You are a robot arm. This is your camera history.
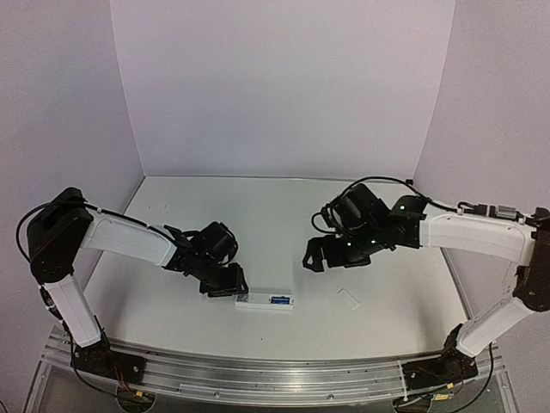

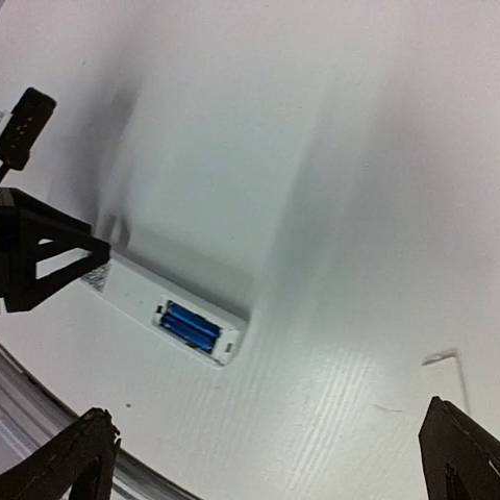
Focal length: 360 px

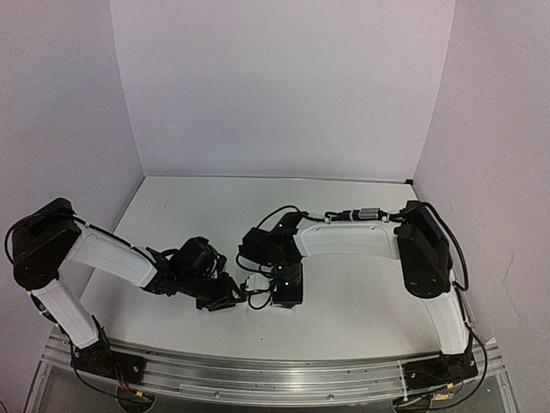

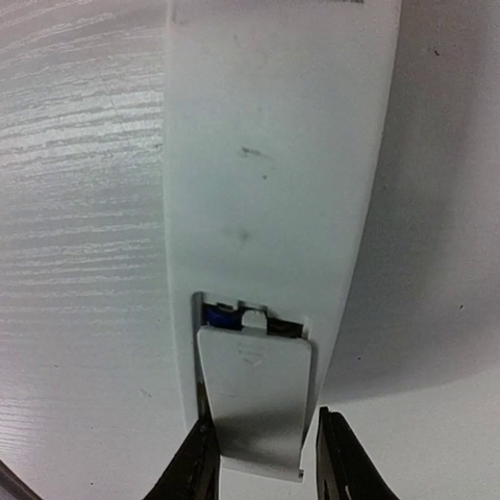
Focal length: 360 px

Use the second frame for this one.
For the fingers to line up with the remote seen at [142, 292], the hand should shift 9 cm left.
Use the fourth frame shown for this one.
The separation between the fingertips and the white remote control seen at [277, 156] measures 8 cm.
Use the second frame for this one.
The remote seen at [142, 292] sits 25 cm from the camera.
